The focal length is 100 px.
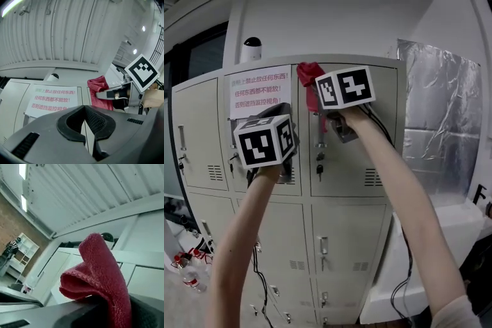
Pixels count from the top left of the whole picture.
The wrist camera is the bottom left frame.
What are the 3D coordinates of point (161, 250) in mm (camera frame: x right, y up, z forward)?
(577, -32, 545)

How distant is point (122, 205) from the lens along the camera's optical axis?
1270 millimetres

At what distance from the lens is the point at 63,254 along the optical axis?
0.516 meters

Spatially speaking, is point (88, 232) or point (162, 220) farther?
point (88, 232)

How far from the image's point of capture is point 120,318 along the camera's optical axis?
2.58 inches

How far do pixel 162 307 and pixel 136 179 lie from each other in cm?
126.2

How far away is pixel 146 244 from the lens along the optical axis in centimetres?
69.0

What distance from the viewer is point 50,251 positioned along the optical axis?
4.393m

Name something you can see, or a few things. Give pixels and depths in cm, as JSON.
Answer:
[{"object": "cloth", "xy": [104, 277], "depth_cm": 7.4}]

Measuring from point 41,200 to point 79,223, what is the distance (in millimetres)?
1584

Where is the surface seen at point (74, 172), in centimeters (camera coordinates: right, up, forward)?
(-19.3, 113.7, 137.1)

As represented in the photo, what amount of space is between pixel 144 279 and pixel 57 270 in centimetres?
36.6

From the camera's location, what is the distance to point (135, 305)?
0.065m

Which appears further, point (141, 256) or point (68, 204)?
point (68, 204)

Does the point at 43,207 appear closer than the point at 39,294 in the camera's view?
No

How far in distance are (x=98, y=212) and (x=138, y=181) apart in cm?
102.0

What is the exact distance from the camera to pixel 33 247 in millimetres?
4895

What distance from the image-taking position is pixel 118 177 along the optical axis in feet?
3.204
